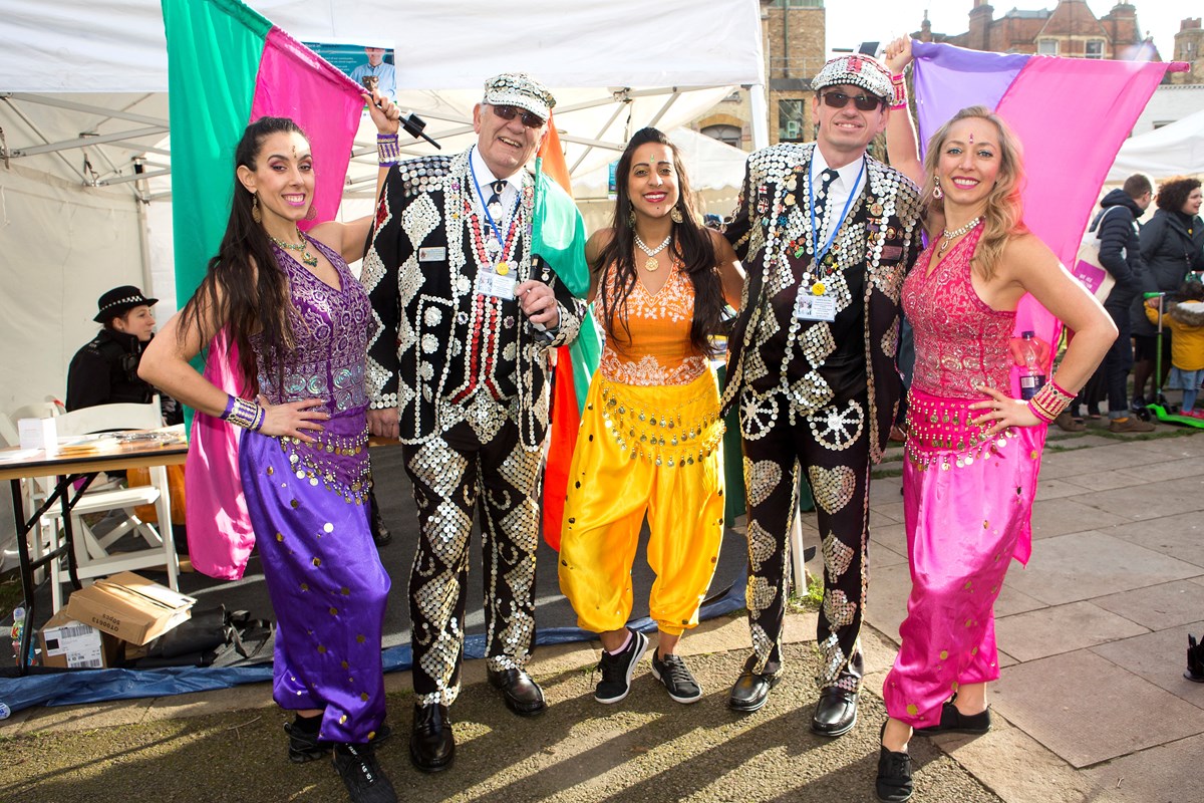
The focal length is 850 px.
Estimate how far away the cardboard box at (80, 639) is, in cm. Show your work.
Opposite edges: (38, 644), (123, 644)
Real size ≈ 32.9 cm
Size in pixels = 123 − 38 = 85 px
Distance from the camera = focal length × real size / size in pixels = 850 × 32.9 / 85 = 329.0 cm
